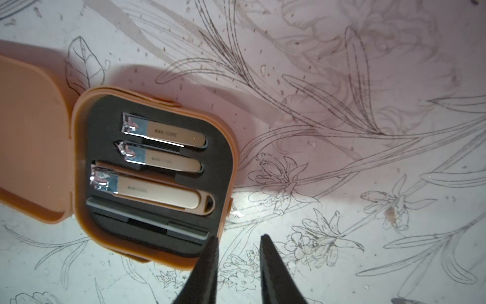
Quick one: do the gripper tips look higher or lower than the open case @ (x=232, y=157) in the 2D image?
The gripper tips are lower in the 2D image.
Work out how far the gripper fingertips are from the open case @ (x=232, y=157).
That's about 1.9 inches.
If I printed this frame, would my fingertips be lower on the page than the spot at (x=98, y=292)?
No.
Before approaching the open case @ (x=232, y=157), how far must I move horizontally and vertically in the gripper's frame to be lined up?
You'd move 0.2 inches to the left and 1.4 inches up.
